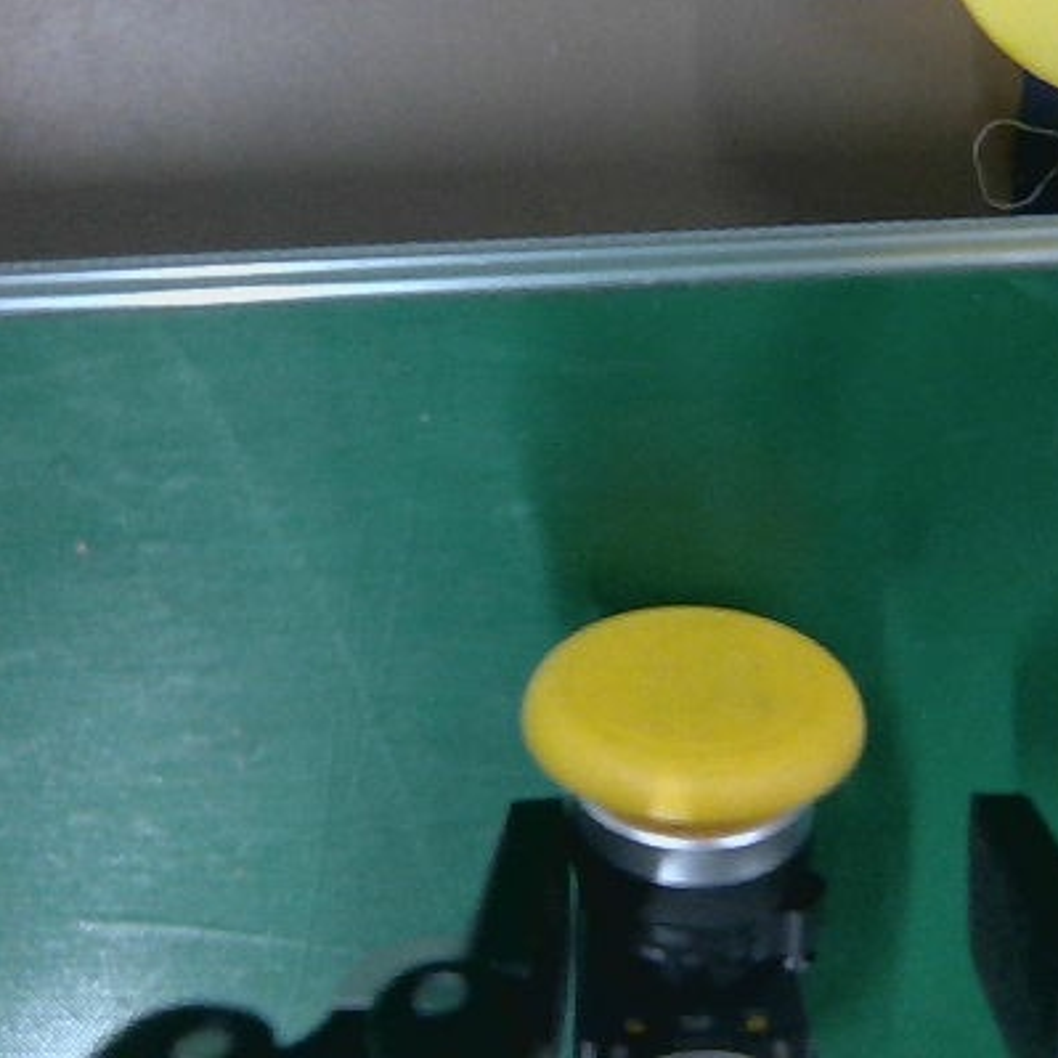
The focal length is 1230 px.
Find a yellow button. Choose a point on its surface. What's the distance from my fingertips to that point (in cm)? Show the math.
Where the fingertips would meet: pixel (766, 865), depth ~ 16.0 cm
Yellow button: pixel (690, 719), depth ~ 13.8 cm
Forward = object depth - fingertip depth = 13.8 - 16.0 = -2.2 cm
Right of the fingertips ~ -1.0 cm
Down from the fingertips ~ -2.4 cm
Distance = sqrt(forward**2 + right**2 + down**2) = sqrt((-2.2)**2 + (-1.0)**2 + (-2.4)**2) = 3.4 cm
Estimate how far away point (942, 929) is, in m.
0.124
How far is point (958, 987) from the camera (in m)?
0.119
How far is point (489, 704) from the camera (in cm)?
16.2
